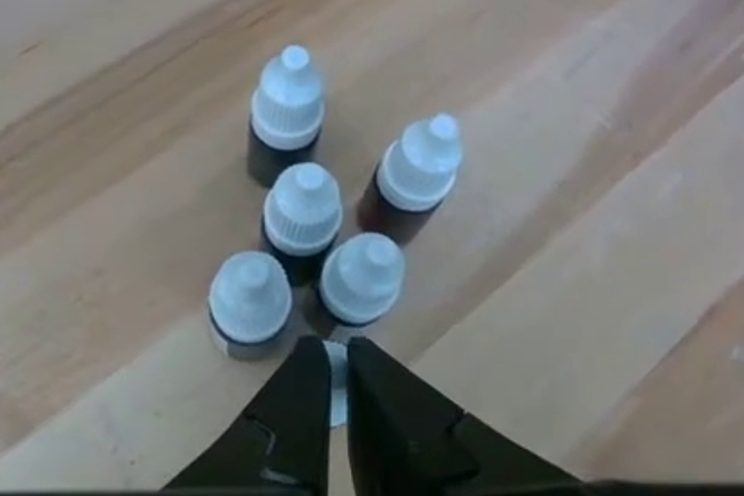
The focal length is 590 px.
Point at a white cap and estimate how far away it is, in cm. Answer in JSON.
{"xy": [287, 105], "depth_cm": 13.2}
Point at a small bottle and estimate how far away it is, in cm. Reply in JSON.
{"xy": [411, 184], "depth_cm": 13.4}
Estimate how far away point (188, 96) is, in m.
0.174
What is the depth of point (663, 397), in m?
0.158
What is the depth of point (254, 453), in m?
0.065
